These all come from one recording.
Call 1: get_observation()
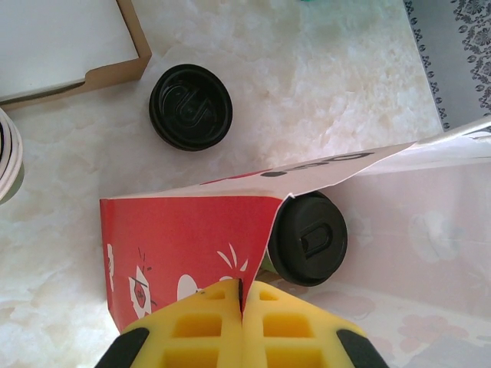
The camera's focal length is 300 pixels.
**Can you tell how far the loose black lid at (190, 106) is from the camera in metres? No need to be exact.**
About 0.33 m.

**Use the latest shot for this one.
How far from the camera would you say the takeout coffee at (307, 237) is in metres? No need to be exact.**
The camera is 0.26 m from the takeout coffee at (307, 237).

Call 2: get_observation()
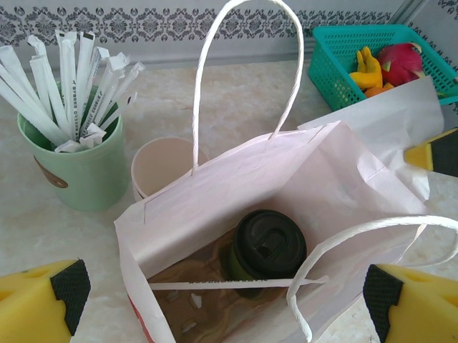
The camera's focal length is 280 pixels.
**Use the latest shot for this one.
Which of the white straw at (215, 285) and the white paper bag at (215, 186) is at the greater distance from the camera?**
the white straw

